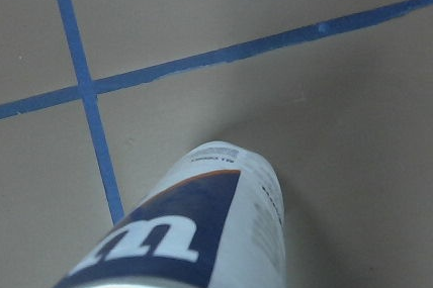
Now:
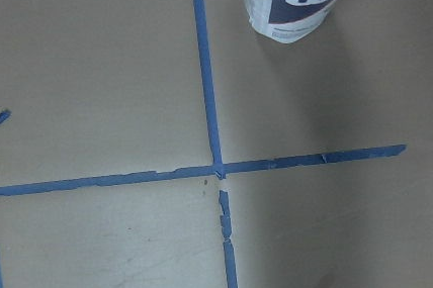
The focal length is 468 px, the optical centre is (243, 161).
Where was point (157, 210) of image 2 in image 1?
out of view
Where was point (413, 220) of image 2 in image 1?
out of view
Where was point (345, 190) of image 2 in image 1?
out of view
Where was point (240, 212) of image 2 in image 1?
out of view
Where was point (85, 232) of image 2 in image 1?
out of view
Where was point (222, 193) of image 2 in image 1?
out of view
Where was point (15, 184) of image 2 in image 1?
out of view
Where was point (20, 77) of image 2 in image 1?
out of view
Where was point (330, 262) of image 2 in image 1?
out of view
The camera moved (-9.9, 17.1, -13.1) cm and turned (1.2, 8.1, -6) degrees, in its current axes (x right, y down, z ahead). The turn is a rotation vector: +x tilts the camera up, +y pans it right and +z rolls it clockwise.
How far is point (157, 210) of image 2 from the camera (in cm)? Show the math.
Same point in image 1: out of view, so can't triangulate
Estimated depth ≈ 46.9 cm
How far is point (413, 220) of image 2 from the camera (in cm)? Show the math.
Same point in image 1: out of view, so can't triangulate
Estimated depth ≈ 46.6 cm
